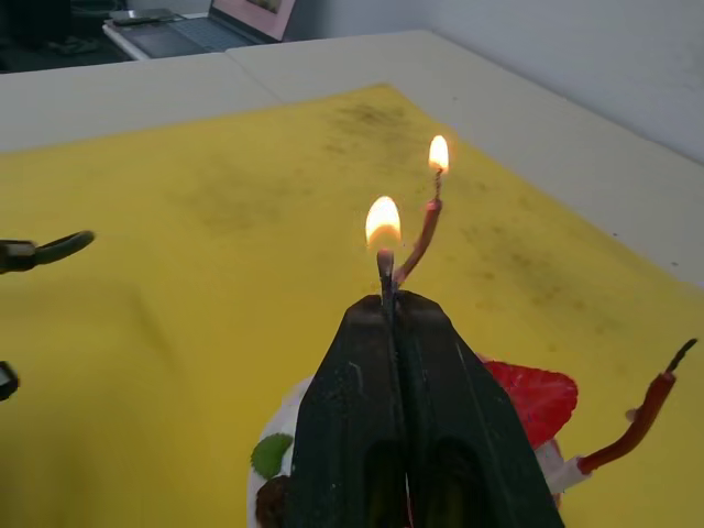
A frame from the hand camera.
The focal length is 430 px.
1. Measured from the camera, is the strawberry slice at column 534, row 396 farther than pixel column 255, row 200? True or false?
false
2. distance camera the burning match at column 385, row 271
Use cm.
approx. 9.8 cm
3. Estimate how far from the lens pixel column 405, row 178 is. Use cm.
approx. 37.0 cm
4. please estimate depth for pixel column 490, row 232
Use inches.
approx. 13.0 in
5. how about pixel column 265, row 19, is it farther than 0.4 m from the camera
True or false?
true
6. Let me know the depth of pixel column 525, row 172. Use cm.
approx. 43.4 cm
